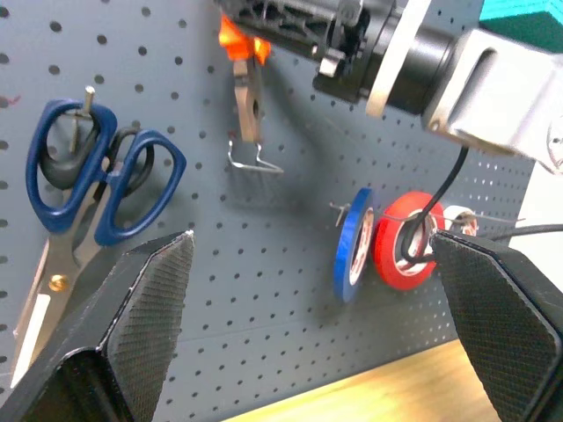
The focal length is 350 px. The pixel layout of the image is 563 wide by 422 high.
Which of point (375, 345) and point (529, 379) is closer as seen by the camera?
point (529, 379)

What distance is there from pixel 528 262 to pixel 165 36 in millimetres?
250

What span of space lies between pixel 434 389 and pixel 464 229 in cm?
21.8

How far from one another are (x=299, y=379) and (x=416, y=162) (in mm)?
300

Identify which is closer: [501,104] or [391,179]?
[501,104]

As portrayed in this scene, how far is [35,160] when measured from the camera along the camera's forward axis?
18.3 cm

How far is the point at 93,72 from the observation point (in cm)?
22.4

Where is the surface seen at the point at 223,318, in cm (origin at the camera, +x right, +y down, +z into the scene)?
(-5.5, 10.3, 33.8)

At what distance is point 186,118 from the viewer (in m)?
0.260

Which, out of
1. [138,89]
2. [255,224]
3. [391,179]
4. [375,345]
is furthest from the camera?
[375,345]

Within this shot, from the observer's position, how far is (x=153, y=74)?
24.2 centimetres

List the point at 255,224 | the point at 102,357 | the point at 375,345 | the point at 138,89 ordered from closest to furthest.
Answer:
the point at 102,357 < the point at 138,89 < the point at 255,224 < the point at 375,345

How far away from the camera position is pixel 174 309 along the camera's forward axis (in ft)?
0.298

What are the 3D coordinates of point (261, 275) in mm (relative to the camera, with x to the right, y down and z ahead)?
(-18, 62, 345)

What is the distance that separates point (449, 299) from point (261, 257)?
24.9cm

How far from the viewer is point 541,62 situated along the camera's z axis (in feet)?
0.499

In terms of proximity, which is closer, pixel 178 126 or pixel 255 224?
pixel 178 126

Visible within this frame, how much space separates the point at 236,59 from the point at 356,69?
7.9cm

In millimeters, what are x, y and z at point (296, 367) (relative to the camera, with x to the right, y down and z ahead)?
(21, 185, 414)

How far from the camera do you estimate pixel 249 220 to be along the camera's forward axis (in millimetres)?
316

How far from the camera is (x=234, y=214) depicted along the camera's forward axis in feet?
1.004

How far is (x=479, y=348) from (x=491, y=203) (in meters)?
0.563

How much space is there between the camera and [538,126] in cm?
15.7
